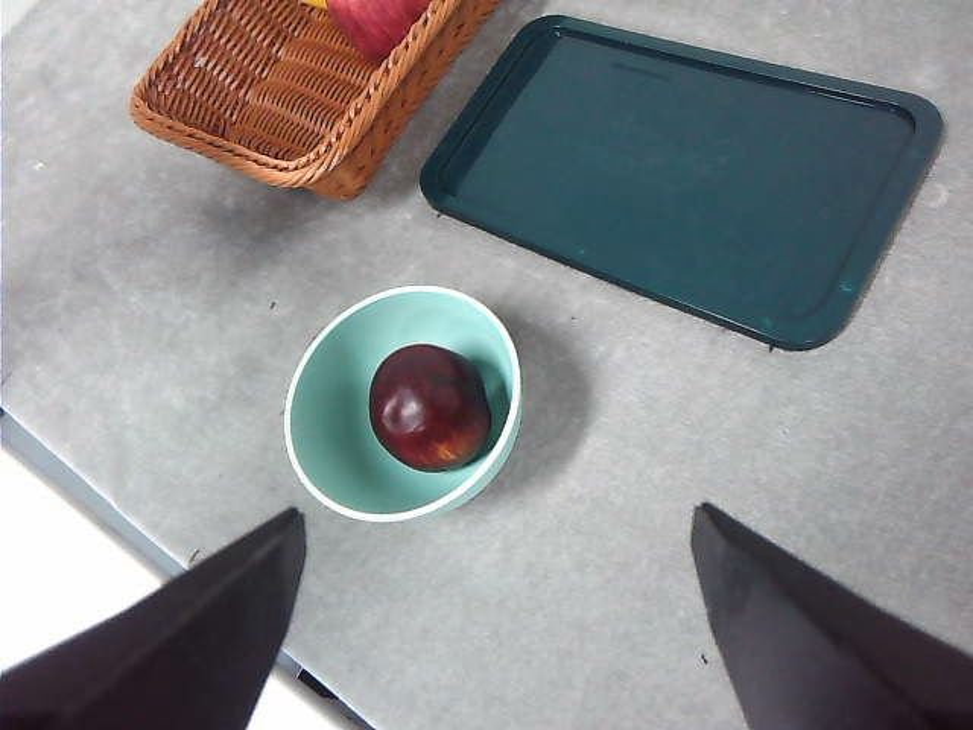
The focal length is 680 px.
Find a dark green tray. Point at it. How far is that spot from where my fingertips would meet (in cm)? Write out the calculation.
Where the fingertips would meet: at (504, 527), depth: about 12.3 cm
Dark green tray: at (683, 168), depth: about 39.6 cm
Ahead = object depth - fingertip depth = 39.6 - 12.3 = 27.3 cm
Right of the fingertips: about 10.6 cm
Down from the fingertips: about -14.2 cm
Total distance = sqrt(ahead^2 + right^2 + down^2) = sqrt(27.3^2 + 10.6^2 + (-14.2)^2) = 32.5 cm
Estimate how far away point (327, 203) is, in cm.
46.6
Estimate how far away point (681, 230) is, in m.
0.380
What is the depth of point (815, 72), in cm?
40.1
